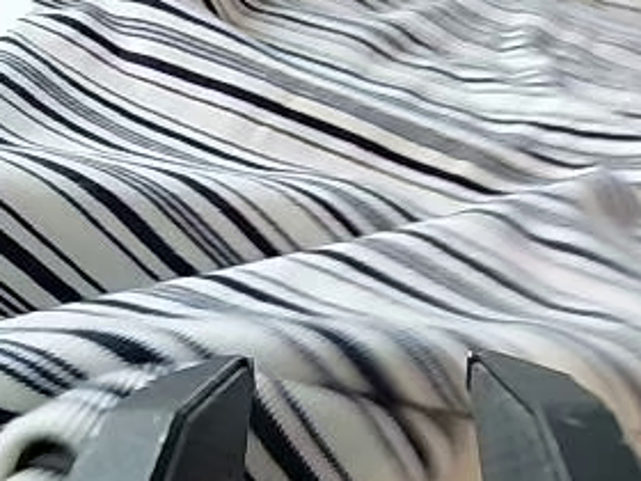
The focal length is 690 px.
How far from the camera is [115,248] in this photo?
152 mm

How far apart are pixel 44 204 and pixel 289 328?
0.199 ft

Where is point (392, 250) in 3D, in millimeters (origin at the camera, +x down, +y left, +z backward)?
(3, -17, -159)

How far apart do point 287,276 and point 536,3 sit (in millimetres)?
235

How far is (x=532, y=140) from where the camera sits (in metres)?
0.235

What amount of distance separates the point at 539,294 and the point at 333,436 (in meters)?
0.069

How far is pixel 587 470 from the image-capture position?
0.063 meters

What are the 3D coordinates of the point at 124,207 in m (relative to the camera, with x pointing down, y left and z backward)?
(-0.007, 0.042, -0.155)

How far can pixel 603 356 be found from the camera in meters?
0.144

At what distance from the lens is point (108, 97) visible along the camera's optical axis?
0.209m

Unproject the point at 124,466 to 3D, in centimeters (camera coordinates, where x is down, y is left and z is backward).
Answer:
(2.2, 1.9, -6.8)

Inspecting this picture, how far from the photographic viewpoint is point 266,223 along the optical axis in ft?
0.554

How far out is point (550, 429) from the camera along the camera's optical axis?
6.8 cm

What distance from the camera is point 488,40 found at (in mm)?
294

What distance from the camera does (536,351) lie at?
0.452ft
